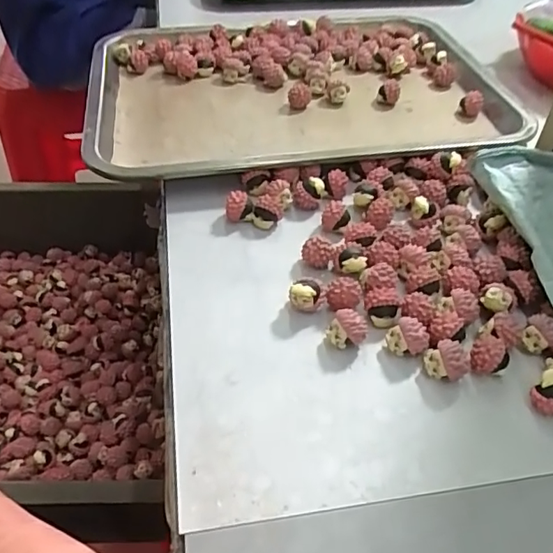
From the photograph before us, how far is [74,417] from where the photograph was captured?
1.792 feet

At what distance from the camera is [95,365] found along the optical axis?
1.945 feet

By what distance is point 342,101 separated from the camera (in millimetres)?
481

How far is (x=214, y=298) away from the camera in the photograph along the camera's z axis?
31.8 cm

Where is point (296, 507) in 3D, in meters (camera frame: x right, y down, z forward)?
(0.009, 0.102, 0.232)

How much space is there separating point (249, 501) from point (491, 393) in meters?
0.135

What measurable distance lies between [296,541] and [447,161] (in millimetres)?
270

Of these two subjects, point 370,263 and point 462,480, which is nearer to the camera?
point 462,480

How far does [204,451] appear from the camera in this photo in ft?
0.815

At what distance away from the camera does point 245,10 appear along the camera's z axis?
25.75 inches

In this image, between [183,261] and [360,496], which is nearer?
[360,496]

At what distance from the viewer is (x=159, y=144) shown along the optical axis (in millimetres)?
437

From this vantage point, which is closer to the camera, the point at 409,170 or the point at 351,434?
the point at 351,434

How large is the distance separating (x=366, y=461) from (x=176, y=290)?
14.9cm

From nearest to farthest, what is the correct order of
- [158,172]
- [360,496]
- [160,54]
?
[360,496] < [158,172] < [160,54]

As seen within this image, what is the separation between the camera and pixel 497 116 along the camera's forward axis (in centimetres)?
46.1

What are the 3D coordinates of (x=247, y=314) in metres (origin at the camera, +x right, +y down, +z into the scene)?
(-0.017, 0.022, 0.307)

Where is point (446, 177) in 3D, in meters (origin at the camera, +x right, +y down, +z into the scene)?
(0.121, -0.070, 0.378)

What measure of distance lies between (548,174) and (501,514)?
225 mm

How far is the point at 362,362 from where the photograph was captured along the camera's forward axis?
28.8cm

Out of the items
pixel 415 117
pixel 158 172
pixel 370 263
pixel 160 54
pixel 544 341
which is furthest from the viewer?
pixel 160 54

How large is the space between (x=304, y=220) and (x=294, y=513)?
0.198 meters

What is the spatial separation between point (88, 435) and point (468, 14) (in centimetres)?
65.4
